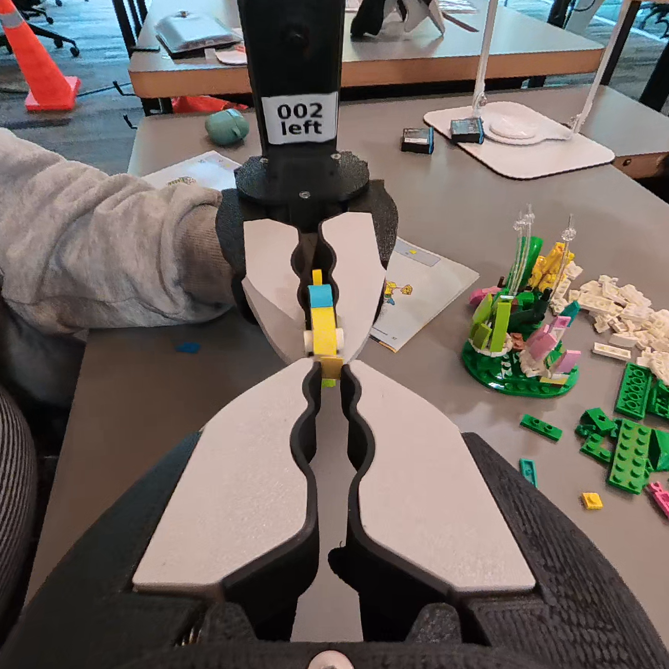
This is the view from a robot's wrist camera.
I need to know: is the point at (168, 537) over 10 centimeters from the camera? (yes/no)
no
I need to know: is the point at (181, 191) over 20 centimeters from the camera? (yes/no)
yes
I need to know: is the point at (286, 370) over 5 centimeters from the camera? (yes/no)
yes
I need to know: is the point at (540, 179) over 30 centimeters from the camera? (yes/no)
yes
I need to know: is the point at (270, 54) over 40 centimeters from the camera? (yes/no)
no
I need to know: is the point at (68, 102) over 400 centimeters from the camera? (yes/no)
no
